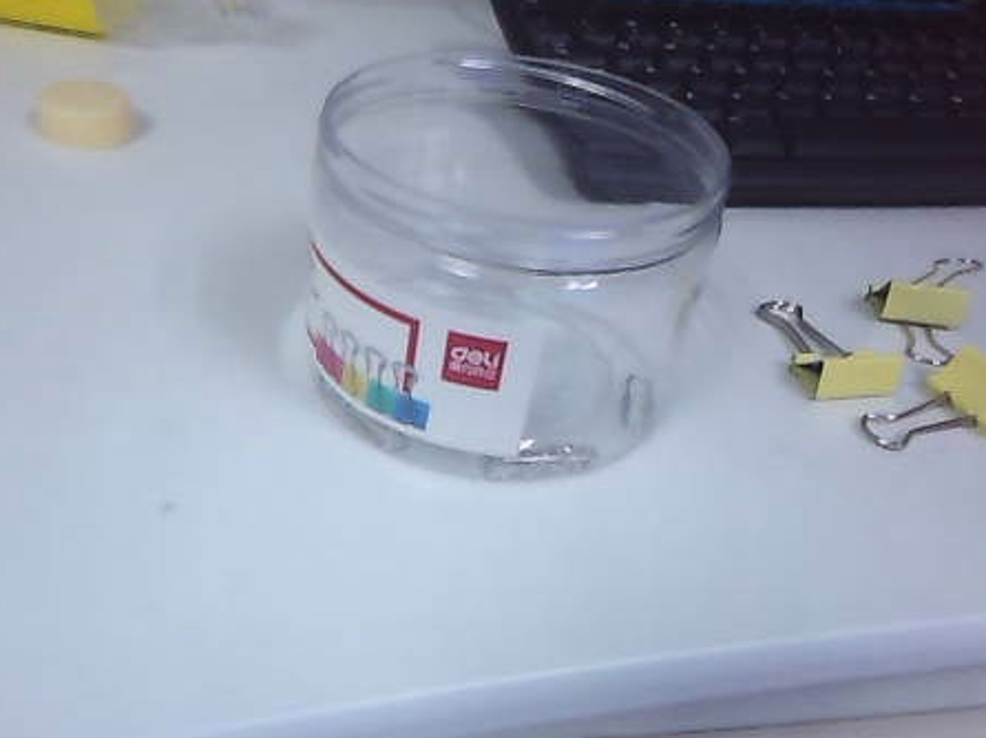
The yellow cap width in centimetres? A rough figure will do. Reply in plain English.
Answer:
Just about 3 cm.
